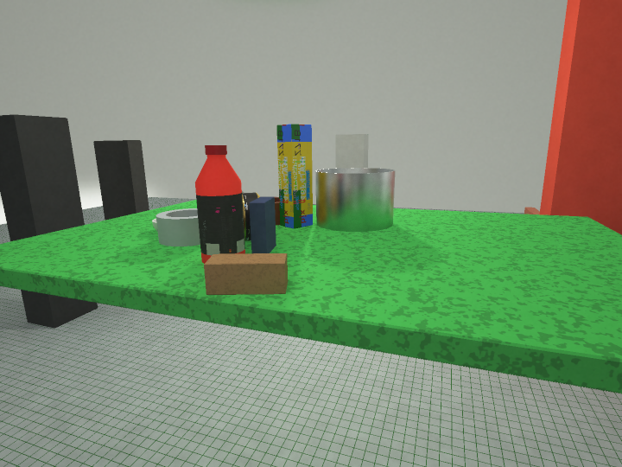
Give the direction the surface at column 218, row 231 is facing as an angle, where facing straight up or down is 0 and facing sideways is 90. 90 degrees
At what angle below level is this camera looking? 13 degrees
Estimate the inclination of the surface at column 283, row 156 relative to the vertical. 0 degrees
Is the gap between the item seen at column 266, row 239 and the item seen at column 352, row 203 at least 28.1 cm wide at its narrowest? no
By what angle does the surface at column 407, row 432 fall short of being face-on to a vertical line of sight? 0 degrees
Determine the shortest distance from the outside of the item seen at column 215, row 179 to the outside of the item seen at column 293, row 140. 18.8 cm
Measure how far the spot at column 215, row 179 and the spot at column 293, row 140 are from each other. 25.5 cm
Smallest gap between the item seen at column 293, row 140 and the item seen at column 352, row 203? 0.8 cm
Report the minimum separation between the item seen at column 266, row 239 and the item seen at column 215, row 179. 1.0 cm
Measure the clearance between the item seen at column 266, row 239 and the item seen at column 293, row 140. 13.0 cm
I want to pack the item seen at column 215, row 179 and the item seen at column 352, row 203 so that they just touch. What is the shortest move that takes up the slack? 22.0 cm
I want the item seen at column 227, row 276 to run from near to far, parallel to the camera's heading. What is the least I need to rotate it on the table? 90 degrees
